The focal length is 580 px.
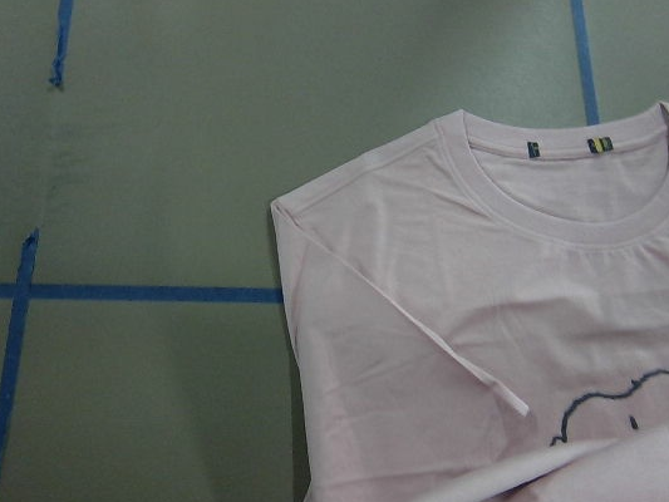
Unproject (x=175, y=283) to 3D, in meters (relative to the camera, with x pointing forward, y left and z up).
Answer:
(0.387, 0.106, -0.021)

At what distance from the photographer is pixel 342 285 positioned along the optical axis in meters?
0.392

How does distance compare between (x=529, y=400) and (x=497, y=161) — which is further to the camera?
(x=497, y=161)

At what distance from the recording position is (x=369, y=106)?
433 millimetres

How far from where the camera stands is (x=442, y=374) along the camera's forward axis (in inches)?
14.89

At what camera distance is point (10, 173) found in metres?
0.401

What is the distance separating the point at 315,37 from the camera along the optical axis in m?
0.446

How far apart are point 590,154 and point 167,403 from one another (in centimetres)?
34.3

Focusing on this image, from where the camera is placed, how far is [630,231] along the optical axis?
416mm

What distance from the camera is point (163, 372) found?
370 millimetres

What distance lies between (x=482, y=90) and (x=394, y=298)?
0.176 metres

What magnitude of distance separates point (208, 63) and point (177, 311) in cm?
18.7

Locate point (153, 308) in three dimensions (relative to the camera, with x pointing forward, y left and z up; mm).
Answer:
(381, 118, -37)

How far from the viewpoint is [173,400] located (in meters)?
0.365

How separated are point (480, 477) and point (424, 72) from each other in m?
0.293

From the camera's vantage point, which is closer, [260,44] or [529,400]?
[529,400]

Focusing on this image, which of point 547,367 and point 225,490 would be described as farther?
point 547,367

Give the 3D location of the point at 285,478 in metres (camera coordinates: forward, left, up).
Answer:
(0.356, 0.030, -0.140)

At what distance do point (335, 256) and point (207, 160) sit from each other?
11.4cm

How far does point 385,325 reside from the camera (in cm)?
38.6

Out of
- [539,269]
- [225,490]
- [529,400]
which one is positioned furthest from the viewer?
[539,269]

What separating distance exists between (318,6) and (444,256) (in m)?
0.218

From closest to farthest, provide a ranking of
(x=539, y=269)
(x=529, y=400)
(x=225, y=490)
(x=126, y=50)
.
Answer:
(x=225, y=490) < (x=529, y=400) < (x=539, y=269) < (x=126, y=50)
